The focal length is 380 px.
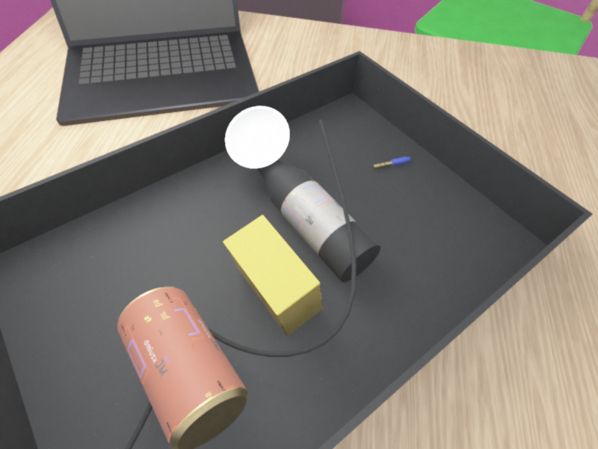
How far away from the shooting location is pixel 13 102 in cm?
61.3

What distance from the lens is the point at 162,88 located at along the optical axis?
0.631 meters

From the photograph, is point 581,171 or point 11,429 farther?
point 581,171

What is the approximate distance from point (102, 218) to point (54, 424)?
239 mm

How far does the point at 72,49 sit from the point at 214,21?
26.3 cm

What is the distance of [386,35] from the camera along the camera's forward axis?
2.565ft

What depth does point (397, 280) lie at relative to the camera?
453 mm

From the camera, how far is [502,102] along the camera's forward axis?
66.6 centimetres

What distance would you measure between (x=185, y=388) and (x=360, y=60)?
53.9 centimetres

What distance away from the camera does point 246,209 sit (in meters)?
0.505

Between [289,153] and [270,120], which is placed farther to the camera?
[289,153]

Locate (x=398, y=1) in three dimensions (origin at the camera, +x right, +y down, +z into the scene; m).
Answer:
(0.579, -1.304, 2.199)

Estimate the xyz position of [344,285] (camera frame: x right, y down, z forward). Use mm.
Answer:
(54, 72, 446)

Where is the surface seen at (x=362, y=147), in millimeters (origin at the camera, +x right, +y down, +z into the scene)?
(98, -118, 582)

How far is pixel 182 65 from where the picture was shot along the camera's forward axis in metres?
0.671

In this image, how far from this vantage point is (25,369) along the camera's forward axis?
1.241ft

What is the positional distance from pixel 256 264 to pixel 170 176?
0.796 ft

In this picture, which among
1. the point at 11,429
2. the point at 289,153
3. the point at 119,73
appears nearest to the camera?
the point at 11,429

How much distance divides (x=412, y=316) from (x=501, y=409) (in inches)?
4.76

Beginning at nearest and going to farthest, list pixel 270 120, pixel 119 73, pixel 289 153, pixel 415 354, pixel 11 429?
pixel 11 429
pixel 415 354
pixel 270 120
pixel 289 153
pixel 119 73

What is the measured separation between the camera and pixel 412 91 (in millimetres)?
550

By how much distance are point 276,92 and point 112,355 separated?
398 millimetres
